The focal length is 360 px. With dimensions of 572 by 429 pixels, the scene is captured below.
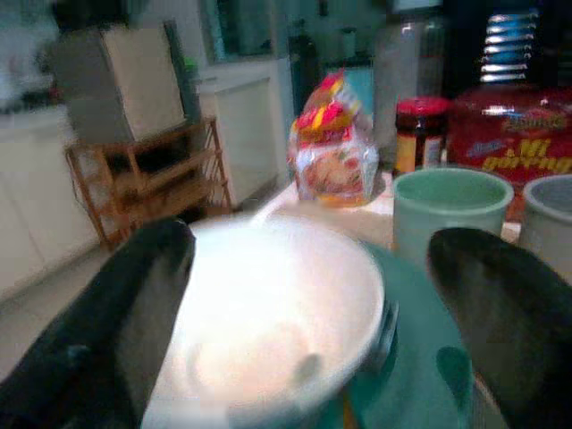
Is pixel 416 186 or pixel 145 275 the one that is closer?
pixel 145 275

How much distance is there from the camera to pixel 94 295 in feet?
0.213

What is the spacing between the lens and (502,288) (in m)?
0.076

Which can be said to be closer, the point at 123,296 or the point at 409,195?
the point at 123,296

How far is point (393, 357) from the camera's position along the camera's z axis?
8.80 inches

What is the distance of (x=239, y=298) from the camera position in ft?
0.839

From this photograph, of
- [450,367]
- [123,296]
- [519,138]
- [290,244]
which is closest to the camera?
[123,296]

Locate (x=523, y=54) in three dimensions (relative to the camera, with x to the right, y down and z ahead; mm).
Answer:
(311, -202, 479)

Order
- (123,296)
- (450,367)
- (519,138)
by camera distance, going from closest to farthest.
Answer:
(123,296), (450,367), (519,138)

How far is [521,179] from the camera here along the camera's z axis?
355mm

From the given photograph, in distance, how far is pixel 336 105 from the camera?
16.54 inches

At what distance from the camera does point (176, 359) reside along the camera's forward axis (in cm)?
22.9

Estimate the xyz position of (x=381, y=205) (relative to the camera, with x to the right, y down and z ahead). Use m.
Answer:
(0.116, -0.005, 0.444)

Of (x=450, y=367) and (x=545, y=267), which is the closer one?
(x=545, y=267)

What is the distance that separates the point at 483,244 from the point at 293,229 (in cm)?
17.7

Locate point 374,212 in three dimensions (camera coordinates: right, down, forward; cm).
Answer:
(10.5, 0.4, 42.9)

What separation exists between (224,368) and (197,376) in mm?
17

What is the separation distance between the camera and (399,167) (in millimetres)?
462

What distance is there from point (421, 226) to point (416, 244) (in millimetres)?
16

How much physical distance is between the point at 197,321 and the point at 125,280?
0.189 metres

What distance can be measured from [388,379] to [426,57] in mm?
401

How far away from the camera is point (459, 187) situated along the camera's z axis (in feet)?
0.989
